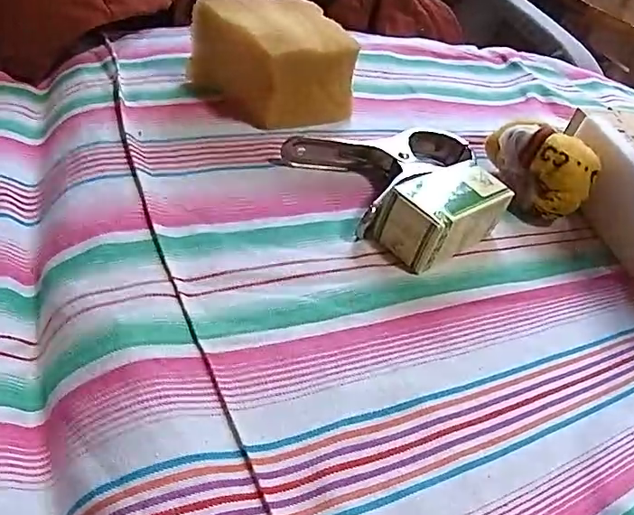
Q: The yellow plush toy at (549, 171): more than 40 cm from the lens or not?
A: no
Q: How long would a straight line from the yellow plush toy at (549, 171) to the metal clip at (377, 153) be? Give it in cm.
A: approx. 9.9 cm
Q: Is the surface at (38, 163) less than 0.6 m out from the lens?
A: yes
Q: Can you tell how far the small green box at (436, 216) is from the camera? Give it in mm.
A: approx. 240 mm
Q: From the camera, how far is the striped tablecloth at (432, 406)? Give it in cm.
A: approx. 20.0 cm
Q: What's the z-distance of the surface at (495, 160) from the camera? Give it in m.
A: approx. 0.329 m
